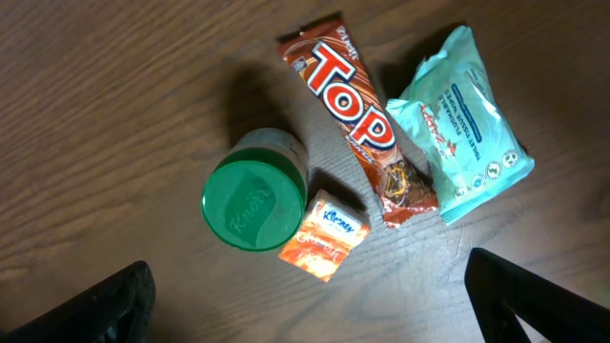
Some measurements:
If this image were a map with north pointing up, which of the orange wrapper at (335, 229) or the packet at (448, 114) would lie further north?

the packet

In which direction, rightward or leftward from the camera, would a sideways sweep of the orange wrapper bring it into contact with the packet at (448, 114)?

rightward

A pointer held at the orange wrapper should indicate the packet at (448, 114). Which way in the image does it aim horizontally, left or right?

right

